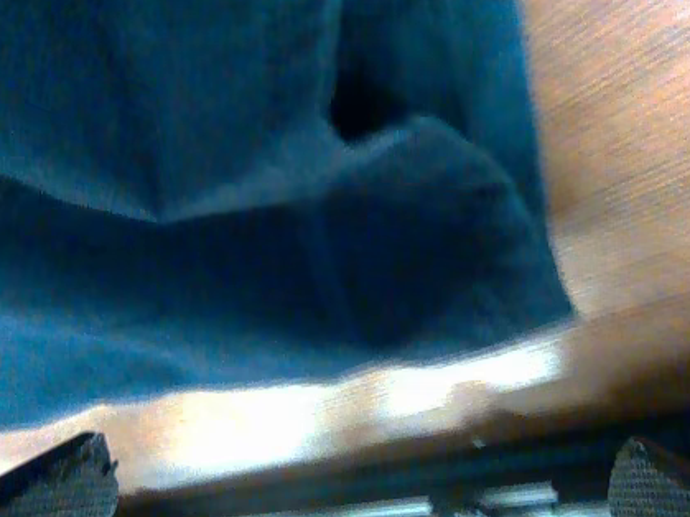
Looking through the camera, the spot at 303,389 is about 20.1 cm away.
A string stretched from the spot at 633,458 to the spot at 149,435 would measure 24.7 cm.
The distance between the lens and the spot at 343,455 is 22.8 cm.
